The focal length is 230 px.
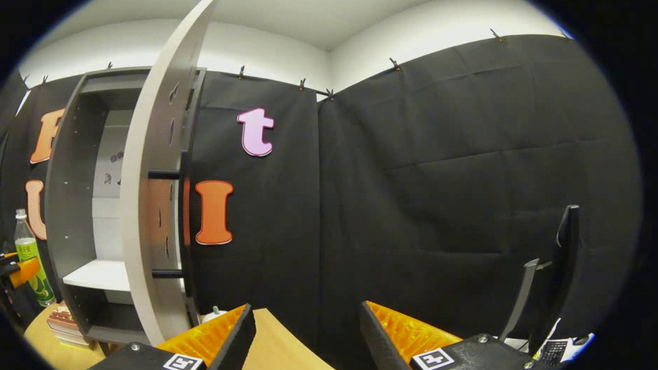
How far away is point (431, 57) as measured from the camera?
0.866 meters

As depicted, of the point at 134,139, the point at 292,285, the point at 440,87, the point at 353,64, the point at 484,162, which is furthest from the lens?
the point at 353,64

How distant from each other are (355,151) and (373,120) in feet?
0.677

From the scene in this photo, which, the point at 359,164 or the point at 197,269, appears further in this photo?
the point at 359,164

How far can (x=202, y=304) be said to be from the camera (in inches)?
28.39

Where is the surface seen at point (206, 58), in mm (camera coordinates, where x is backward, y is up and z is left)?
(-1412, 1257, 979)

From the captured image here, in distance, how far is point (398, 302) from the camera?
29.83 inches

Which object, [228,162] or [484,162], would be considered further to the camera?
[228,162]

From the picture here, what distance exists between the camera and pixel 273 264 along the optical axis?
993 millimetres

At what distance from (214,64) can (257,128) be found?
106.3 centimetres

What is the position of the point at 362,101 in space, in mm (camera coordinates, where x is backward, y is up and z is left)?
(-1195, 537, -197)

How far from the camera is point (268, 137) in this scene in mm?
1144

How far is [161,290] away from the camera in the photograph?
0.163 meters

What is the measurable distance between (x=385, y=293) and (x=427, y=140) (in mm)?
727

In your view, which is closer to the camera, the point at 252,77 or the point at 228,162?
the point at 228,162

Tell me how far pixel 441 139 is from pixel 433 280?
23.35 inches

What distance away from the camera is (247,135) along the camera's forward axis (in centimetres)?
106.2

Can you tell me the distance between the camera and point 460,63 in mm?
744

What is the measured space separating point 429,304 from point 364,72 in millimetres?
2022

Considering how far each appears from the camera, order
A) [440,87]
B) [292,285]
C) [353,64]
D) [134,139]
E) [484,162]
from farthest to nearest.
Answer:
[353,64]
[292,285]
[440,87]
[484,162]
[134,139]

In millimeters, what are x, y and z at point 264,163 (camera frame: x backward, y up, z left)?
(-1093, 124, 319)

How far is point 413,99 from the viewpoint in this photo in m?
0.920

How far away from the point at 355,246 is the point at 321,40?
8.520ft
